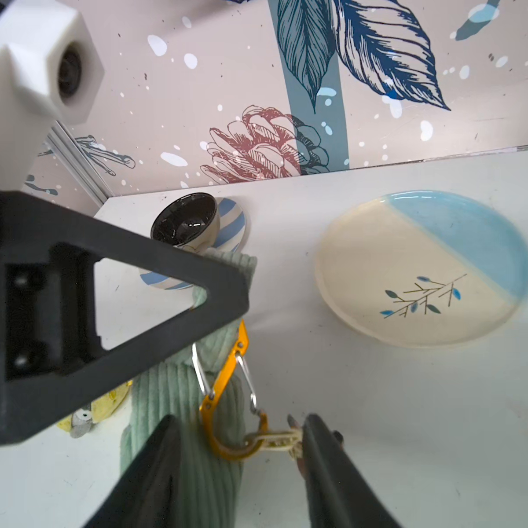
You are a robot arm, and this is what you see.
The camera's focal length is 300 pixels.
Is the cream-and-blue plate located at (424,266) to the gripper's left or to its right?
right
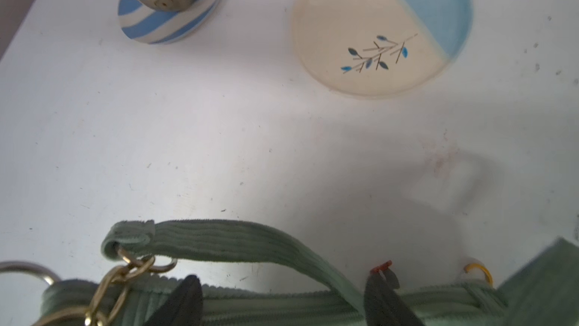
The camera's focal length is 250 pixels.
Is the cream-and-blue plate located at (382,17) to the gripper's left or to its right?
right
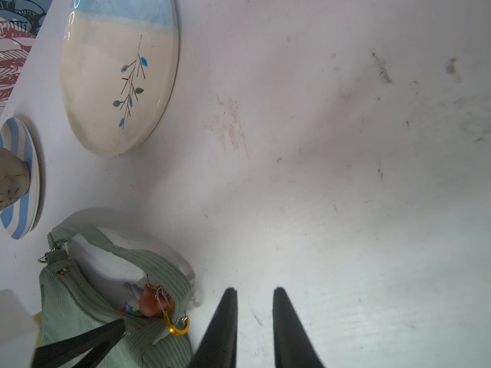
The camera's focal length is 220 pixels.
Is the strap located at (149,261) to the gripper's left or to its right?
left
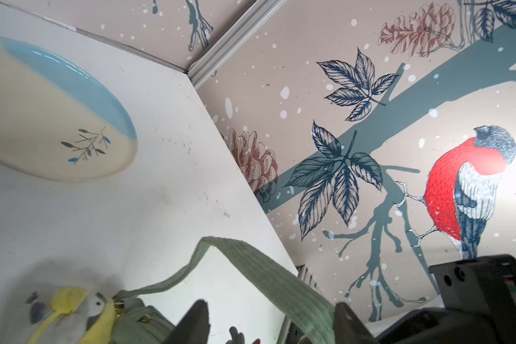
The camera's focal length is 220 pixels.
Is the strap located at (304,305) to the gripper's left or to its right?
right
